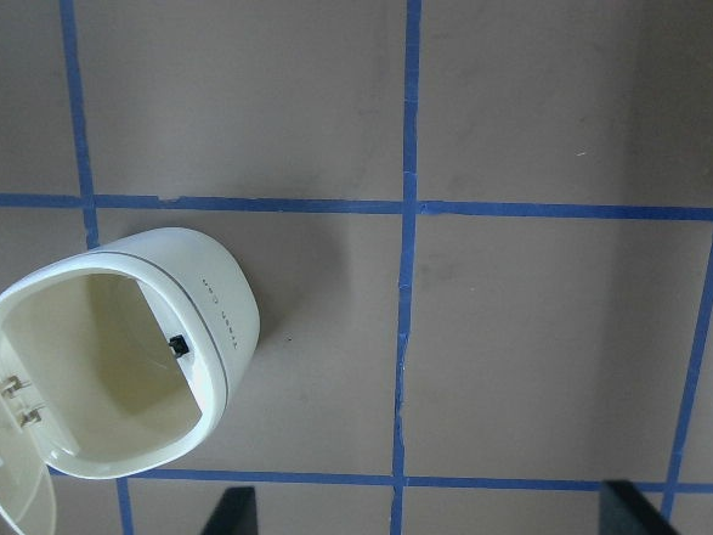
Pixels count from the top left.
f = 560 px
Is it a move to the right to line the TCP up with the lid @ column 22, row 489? Nope
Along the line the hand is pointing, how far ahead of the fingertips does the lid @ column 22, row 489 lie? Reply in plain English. In the gripper's forward direction, the gap from the tips to the lid @ column 22, row 489 measures 12.7 centimetres.
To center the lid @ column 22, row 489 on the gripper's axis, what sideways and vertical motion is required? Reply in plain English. The alignment correction needed for the lid @ column 22, row 489 in the gripper frame is 20.0 centimetres left and 5.6 centimetres down.
